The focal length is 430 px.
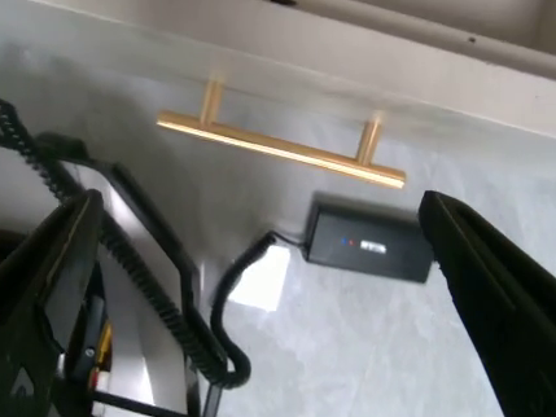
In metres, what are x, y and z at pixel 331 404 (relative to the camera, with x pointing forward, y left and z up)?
(0.879, -0.105, -0.401)

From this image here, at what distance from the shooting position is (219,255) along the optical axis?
2.485ft

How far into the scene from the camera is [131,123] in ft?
2.241

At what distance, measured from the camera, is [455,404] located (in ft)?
2.929

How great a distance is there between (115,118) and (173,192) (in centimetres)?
15.4

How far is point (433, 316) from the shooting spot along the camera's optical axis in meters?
0.823

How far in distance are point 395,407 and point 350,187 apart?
0.480 metres

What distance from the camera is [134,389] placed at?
1.689 feet

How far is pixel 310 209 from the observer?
0.743 meters

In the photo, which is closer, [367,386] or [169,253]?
[169,253]

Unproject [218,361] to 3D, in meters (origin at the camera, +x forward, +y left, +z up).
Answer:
(0.536, 0.077, -0.196)

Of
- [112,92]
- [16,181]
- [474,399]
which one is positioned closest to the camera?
[16,181]

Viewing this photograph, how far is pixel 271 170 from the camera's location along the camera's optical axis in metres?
0.722

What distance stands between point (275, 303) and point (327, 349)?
0.471ft

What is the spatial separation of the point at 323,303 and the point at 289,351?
122 mm

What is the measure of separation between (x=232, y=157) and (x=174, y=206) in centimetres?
13.3

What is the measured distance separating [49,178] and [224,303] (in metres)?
0.444

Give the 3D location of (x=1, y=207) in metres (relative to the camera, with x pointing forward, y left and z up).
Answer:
(0.445, 0.310, 0.001)

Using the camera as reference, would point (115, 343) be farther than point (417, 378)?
No

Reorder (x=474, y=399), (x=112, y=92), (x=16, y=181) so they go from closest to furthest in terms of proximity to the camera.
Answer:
(x=16, y=181) → (x=112, y=92) → (x=474, y=399)

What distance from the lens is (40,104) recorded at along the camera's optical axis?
0.660 metres

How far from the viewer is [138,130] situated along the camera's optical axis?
2.252 feet

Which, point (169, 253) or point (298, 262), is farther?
point (298, 262)
